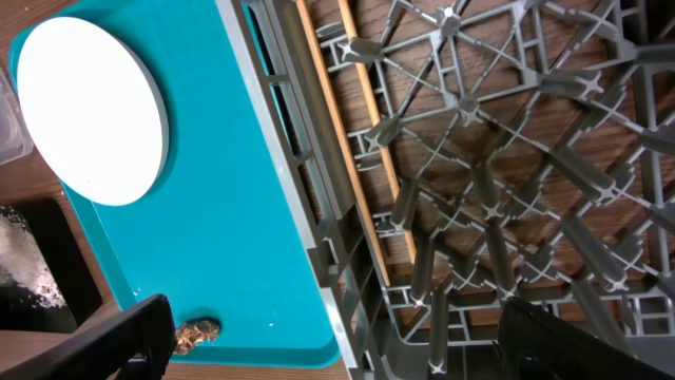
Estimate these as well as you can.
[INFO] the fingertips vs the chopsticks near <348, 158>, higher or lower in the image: Lower
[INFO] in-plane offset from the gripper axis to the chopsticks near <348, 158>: Right by 1.0 cm and down by 2.1 cm
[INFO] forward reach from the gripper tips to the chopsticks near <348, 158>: 18.9 cm
